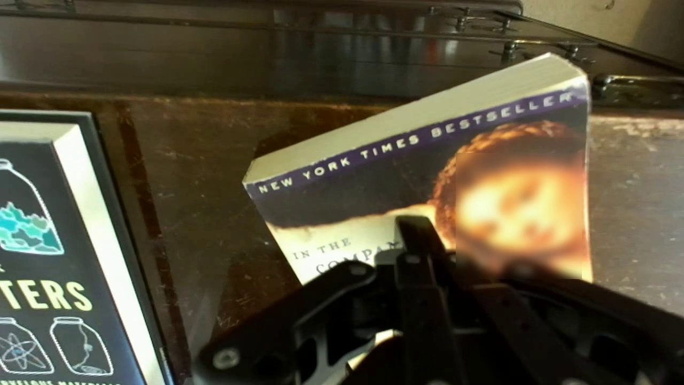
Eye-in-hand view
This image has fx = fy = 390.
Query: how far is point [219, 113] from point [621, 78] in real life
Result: 277 millimetres
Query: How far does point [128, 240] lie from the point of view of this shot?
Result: 195 millimetres
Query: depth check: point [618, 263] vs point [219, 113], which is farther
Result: point [618, 263]
